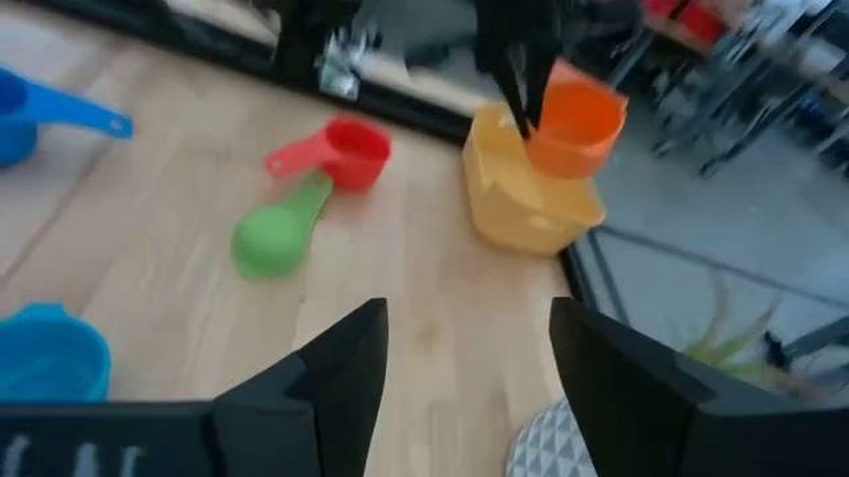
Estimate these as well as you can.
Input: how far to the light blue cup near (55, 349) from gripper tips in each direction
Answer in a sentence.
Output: To land the fingertips on the light blue cup near (55, 349), translate the gripper 229 mm left, 91 mm down and 115 mm forward.
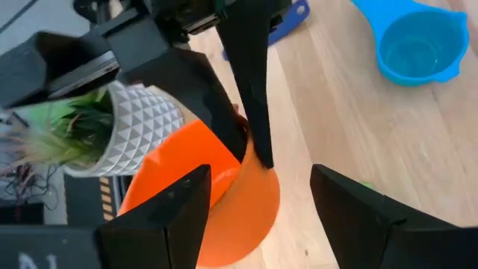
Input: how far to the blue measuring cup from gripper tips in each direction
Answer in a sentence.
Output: To land the fingertips on the blue measuring cup, translate the gripper 174 mm right, 74 mm up and 172 mm forward.
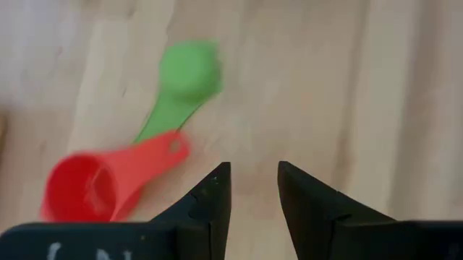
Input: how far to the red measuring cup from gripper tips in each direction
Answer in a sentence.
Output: To land the fingertips on the red measuring cup, translate the gripper 153 mm left, 75 mm down and 115 mm forward.
